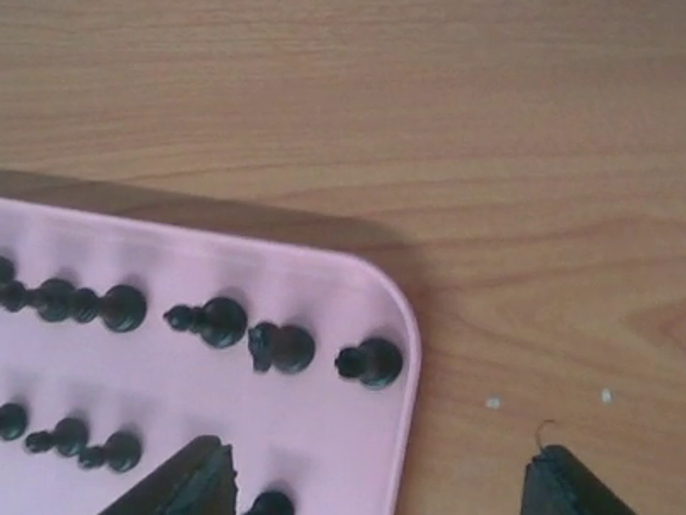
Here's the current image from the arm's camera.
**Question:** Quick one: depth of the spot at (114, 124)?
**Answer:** The spot at (114, 124) sits about 29.5 cm away.

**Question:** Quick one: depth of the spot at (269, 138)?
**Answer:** The spot at (269, 138) sits about 26.4 cm away.

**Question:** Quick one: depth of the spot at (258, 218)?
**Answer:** The spot at (258, 218) sits about 26.1 cm away.

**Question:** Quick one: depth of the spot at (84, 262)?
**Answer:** The spot at (84, 262) sits about 28.7 cm away.

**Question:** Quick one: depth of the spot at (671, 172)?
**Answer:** The spot at (671, 172) sits about 20.4 cm away.

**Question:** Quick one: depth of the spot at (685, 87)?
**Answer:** The spot at (685, 87) sits about 20.6 cm away.

